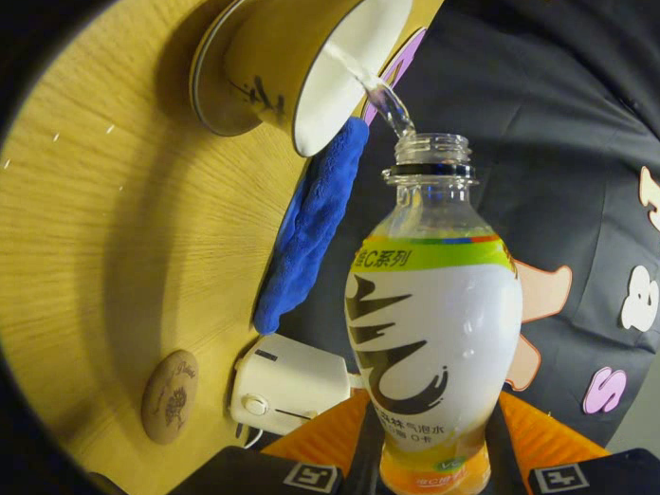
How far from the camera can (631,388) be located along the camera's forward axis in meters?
0.567

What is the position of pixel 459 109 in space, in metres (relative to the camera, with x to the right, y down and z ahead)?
(0.310, -0.425, 0.680)

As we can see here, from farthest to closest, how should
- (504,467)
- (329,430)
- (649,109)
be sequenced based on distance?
(649,109)
(329,430)
(504,467)

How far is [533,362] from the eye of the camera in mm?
605

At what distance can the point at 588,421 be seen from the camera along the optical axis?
0.586 m

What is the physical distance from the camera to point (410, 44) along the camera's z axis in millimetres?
479

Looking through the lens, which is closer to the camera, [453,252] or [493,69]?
[453,252]

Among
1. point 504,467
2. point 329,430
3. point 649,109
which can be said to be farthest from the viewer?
point 649,109

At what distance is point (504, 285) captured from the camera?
8.0 centimetres

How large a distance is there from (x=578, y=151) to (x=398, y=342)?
95.2 centimetres

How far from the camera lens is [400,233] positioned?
0.299 feet

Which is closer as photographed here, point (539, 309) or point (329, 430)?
point (329, 430)

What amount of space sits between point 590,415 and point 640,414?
1.311ft

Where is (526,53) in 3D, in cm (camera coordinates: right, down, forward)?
(53.1, -72.2, 62.3)

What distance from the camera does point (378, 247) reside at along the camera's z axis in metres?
0.092

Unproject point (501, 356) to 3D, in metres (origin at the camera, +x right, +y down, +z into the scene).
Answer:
(0.052, 0.041, 0.080)

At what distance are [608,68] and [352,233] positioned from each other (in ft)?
3.440

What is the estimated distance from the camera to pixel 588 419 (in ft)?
1.921

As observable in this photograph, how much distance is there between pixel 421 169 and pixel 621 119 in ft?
3.845

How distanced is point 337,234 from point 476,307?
24.39 inches

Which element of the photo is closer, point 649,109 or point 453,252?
point 453,252

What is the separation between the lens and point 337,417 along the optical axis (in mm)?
108

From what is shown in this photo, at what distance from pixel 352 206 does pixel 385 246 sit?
61.2cm
